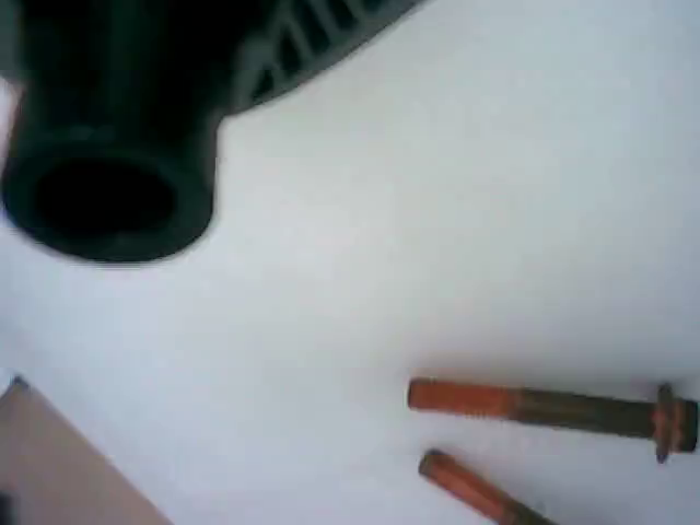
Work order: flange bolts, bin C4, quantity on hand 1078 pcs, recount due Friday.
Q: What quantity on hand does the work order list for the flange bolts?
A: 1078 pcs
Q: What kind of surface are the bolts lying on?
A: A plain white surface
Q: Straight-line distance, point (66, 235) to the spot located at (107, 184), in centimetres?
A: 0.8 cm.
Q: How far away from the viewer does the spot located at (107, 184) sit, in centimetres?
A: 6.4 cm.
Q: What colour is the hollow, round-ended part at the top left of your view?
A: Black
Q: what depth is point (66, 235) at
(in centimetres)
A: 6.3 cm.
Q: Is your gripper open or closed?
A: It can't be told from this photo, as no gripper fingers or jaws are clearly visible.
